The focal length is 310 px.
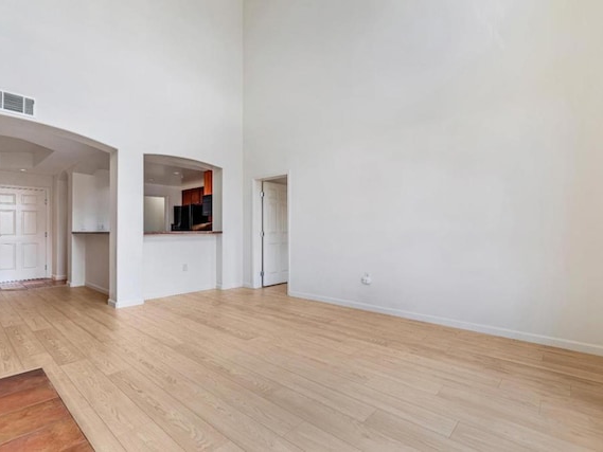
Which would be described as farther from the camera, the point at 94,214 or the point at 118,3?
the point at 94,214

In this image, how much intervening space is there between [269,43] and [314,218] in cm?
309

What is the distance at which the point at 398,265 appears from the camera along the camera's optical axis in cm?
377

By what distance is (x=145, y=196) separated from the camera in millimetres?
9616

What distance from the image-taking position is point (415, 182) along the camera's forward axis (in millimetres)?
3623

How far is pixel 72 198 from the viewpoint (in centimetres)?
609

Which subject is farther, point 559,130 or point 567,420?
point 559,130

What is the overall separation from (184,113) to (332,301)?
365cm

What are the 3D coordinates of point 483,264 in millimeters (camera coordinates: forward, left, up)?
(3178, -1842, -386)

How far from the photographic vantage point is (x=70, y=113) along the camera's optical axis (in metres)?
3.72

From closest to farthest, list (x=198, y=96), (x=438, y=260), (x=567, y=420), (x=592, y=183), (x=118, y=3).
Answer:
(x=567, y=420), (x=592, y=183), (x=438, y=260), (x=118, y=3), (x=198, y=96)

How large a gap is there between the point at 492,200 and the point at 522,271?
0.73 meters

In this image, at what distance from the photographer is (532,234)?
9.59ft

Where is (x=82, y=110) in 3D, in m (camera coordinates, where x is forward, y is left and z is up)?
(3.82, 2.69, 1.42)

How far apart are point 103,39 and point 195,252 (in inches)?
127

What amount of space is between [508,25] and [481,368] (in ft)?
10.4

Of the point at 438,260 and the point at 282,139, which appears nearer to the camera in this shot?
the point at 438,260

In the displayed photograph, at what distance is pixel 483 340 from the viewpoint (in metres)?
2.99

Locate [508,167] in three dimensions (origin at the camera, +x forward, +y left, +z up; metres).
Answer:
(3.04, -2.00, 0.56)

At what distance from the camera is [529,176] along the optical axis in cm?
293

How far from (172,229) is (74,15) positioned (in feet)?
22.0

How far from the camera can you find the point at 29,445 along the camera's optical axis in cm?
153

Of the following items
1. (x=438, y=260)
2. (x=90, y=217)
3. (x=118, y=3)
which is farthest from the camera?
(x=90, y=217)
